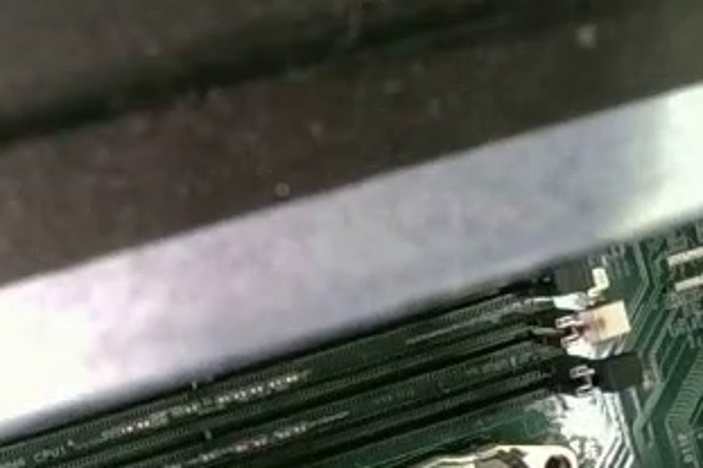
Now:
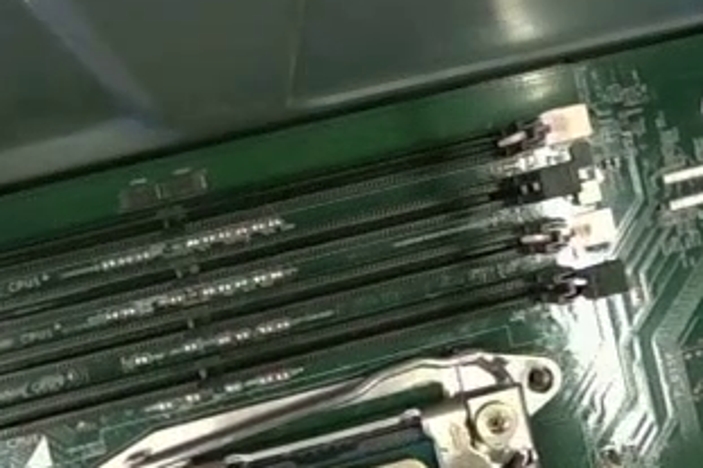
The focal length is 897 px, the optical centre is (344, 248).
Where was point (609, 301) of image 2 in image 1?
[623, 393]
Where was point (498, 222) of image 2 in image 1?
[509, 313]
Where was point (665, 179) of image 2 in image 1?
[669, 261]
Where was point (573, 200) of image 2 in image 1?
[584, 293]
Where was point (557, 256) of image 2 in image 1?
[569, 347]
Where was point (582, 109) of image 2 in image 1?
hidden
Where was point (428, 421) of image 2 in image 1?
out of view
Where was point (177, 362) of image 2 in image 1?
out of view
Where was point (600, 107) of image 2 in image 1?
hidden
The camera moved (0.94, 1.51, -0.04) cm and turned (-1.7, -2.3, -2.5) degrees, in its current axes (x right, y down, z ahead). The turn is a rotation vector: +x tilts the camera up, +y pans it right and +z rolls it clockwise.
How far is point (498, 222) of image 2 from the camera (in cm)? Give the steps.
Same point in image 1: (509, 313)
Lens distortion: small
Corrected for the turn = (509, 313) rotated by (1.7, 2.3, 2.5) degrees = (544, 295)
Disparity in y = 295 − 222 = 73 px
Pixels from centre = 295 − 248 = 47 px
Depth = (focal length × move down − pixels from centre × move ahead) ÷ disparity = (897 × 1.51 − 47 × (-0.04)) ÷ 73 = (1354.47 − (-1.88)) ÷ 73 = 1356.35 ÷ 73 = 18.6 cm
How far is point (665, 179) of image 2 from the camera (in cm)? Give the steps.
Same point in image 1: (669, 261)
Lens distortion: small
Corrected for the turn = (669, 261) rotated by (1.7, 2.3, 2.5) degrees = (710, 250)
Disparity in y = 250 − 179 = 71 px
Pixels from centre = 250 − 248 = 2 px
Depth = (focal length × move down − pixels from centre × move ahead) ÷ disparity = (897 × 1.51 − 2 × (-0.04)) ÷ 71 = (1354.47 − (-0.08)) ÷ 71 = 1354.55 ÷ 71 = 19.1 cm
